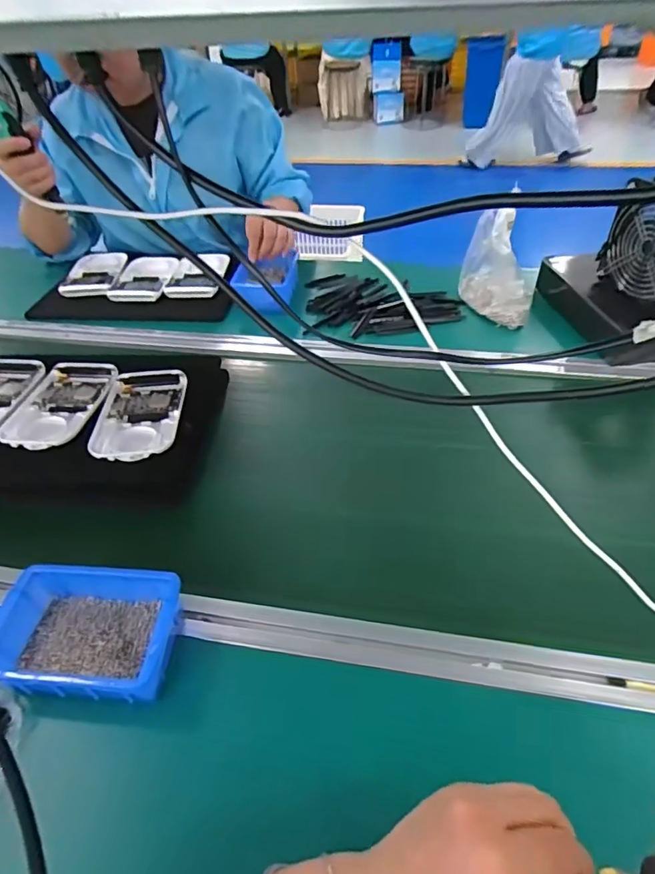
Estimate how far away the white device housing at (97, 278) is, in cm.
96.4
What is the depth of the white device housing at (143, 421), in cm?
63.0
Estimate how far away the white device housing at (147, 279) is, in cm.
95.4
